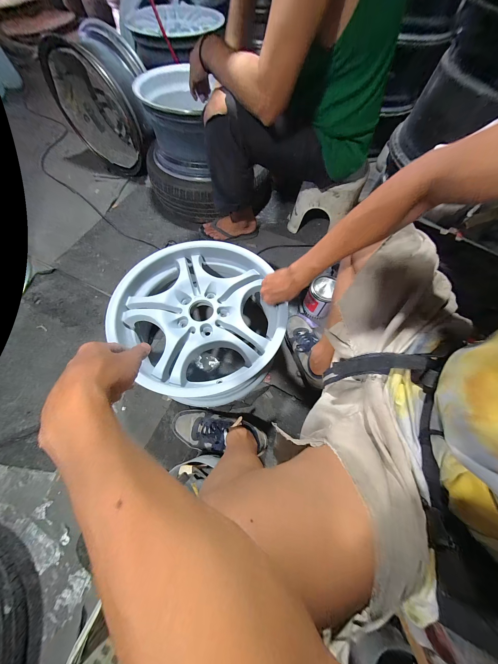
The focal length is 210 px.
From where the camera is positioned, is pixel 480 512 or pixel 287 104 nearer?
pixel 480 512

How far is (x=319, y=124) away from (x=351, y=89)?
0.277 feet

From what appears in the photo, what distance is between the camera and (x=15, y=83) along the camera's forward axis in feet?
4.763

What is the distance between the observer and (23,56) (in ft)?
4.925

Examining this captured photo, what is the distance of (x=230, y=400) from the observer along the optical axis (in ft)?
2.098

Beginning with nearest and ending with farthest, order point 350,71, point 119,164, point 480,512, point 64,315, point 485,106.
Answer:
point 480,512, point 350,71, point 485,106, point 64,315, point 119,164

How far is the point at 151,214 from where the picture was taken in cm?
96.4

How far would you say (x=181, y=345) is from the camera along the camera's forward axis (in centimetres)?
54.4

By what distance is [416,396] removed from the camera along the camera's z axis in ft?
1.030

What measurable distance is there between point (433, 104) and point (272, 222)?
0.573 metres

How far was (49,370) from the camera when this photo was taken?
681mm

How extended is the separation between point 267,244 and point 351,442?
0.799 m

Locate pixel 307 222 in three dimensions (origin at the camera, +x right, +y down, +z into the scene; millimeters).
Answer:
(268, -503, 963)

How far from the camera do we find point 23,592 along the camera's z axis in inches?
18.14

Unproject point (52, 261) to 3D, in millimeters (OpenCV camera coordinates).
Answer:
(-793, -284, 844)

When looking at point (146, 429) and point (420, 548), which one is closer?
point (420, 548)

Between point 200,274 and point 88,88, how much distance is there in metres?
1.072

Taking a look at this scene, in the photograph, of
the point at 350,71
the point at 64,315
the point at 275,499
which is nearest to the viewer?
the point at 275,499

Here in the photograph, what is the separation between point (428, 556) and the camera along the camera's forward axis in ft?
0.736

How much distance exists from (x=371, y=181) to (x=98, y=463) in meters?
1.382

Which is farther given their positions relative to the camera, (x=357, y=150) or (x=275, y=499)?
(x=357, y=150)

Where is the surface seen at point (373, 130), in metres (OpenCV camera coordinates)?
(0.345, -0.561, 0.582)

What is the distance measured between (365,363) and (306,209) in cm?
72.6
